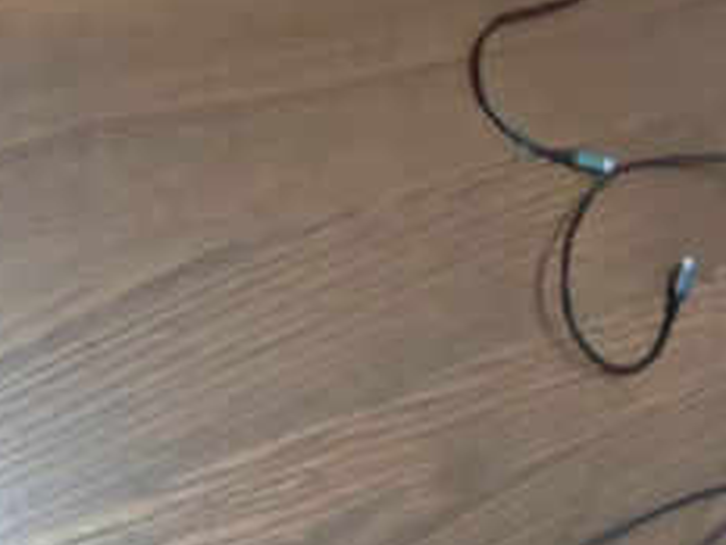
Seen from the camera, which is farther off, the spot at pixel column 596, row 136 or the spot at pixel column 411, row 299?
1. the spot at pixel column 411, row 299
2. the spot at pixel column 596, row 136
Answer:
2. the spot at pixel column 596, row 136
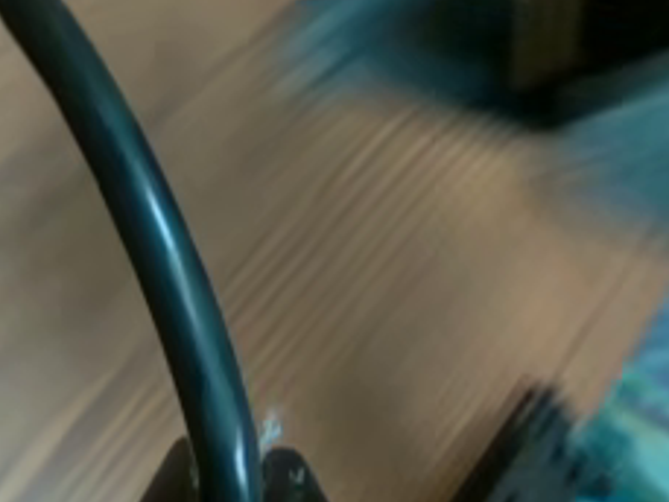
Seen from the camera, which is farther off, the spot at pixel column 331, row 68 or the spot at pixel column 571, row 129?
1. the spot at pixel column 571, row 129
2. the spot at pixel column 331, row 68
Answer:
2. the spot at pixel column 331, row 68
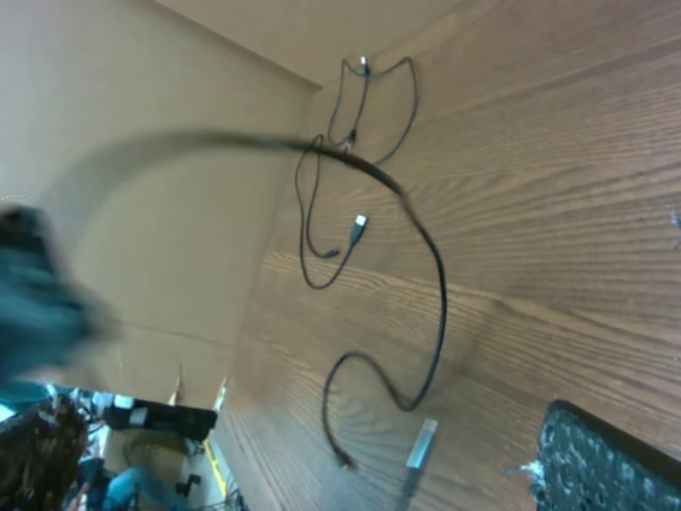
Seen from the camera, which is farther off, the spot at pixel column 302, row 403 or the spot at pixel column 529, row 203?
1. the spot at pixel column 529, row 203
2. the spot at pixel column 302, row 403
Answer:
2. the spot at pixel column 302, row 403
